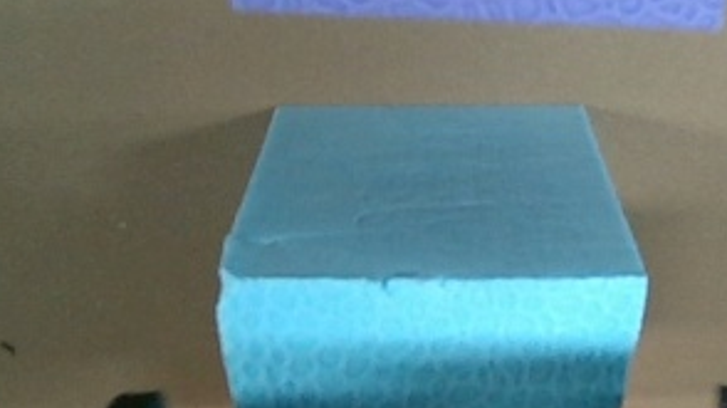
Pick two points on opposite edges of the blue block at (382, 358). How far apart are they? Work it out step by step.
Actual size ~ 5.2 cm
Edges: (223, 358), (629, 358)
Apparent size = 629 - 223 = 406 px
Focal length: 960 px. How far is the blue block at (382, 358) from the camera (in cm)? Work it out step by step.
Distance from the camera = focal length * actual size / apparent size = 960 * 5.2 / 406 = 12.3 cm
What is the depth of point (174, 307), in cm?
19.3
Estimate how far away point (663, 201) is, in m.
0.193
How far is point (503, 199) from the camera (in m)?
0.141
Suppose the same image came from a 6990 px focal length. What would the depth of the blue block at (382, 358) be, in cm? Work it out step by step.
Distance from the camera = focal length * actual size / apparent size = 6990 * 5.2 / 406 = 89.5 cm
